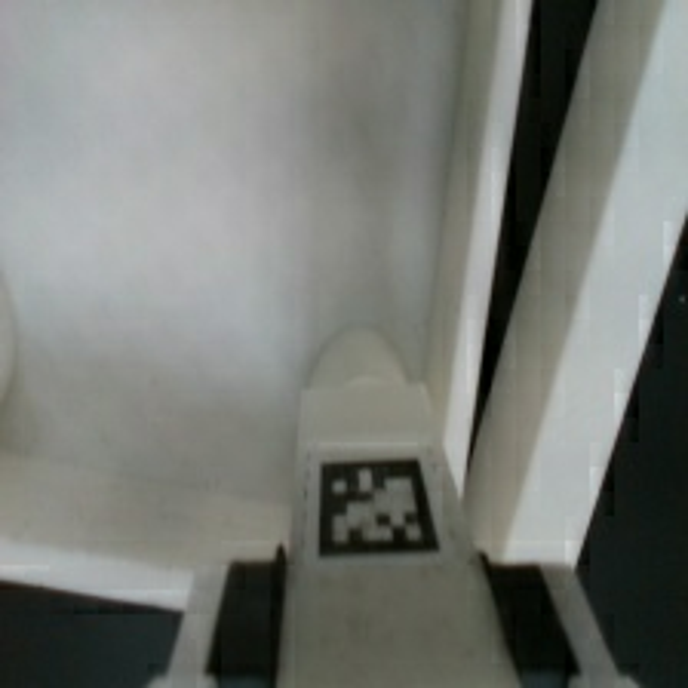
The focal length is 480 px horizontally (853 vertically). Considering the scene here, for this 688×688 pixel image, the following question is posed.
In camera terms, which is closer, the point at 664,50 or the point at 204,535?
the point at 664,50

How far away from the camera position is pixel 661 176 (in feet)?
0.38

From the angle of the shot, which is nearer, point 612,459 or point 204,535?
point 204,535

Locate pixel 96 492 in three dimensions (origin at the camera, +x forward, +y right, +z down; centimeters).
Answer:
(13.8, -7.1, 2.5)

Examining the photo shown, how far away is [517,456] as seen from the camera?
13.4 centimetres

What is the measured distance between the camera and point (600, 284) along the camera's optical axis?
0.12 meters

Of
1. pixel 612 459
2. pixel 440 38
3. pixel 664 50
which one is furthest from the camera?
pixel 612 459

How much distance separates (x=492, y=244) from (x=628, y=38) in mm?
45

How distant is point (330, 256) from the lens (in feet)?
0.46

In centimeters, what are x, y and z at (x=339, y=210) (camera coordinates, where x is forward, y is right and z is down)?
(13.8, -0.3, -2.1)

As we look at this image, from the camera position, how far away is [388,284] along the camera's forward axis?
0.468 ft

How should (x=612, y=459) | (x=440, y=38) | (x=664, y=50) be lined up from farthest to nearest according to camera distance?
1. (x=612, y=459)
2. (x=440, y=38)
3. (x=664, y=50)

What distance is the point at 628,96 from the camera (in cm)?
11.6

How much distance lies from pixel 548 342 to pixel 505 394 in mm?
19

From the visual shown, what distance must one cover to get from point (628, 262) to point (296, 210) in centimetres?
8.5

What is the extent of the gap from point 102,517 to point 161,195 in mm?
52

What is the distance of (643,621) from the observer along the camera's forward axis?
0.17 m

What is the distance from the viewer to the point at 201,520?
13.8 cm

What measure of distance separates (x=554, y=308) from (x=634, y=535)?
69 millimetres

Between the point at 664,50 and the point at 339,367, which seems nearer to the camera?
the point at 664,50

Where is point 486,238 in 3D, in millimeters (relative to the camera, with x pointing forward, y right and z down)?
(115, 33, -13)

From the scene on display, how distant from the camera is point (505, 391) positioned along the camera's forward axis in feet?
0.47

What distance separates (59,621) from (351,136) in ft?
0.41
